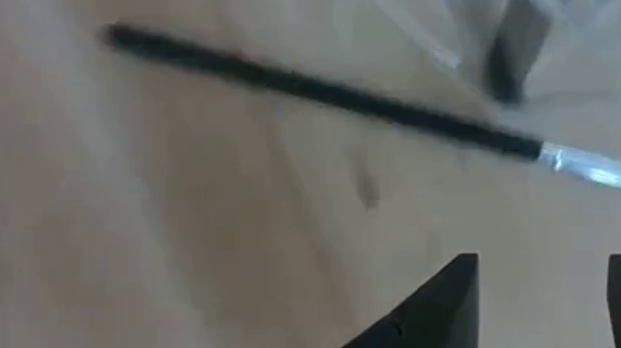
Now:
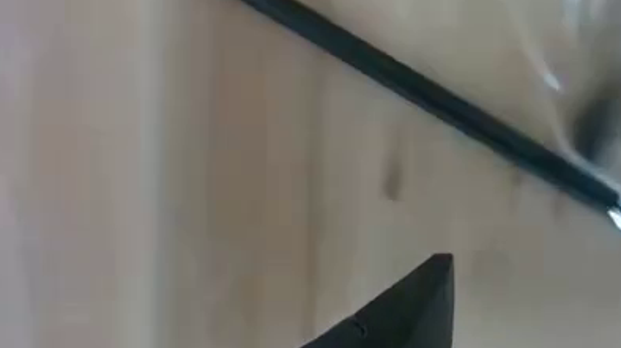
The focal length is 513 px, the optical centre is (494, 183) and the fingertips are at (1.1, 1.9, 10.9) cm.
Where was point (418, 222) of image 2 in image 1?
[405, 222]
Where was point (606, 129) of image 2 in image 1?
[512, 76]
